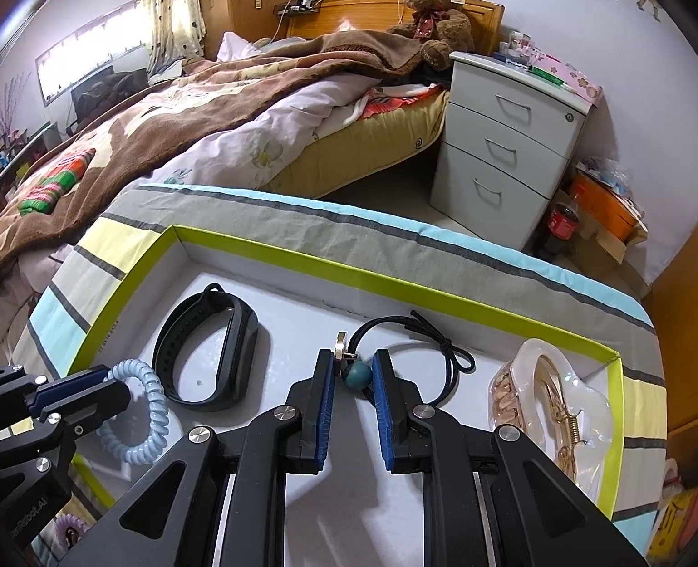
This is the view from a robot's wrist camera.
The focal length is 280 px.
Between the surface at (447, 290) and the surface at (300, 376), how far is it in inches? -> 3.7
Between the surface at (271, 400) and the surface at (290, 512), how far is it in inches? -> 2.1
Between the surface at (328, 387) and the surface at (548, 328), how far is it in inches? -> 4.0
Report the depth value at the surface at (447, 290). Answer in inches. -> 6.2
i need the depth for the surface at (328, 387)
Answer in inches. -> 3.7
Find the depth of the surface at (548, 328). Answer in inches. -> 4.1
Give me the depth of the surface at (290, 512). Answer in inches. -> 3.5
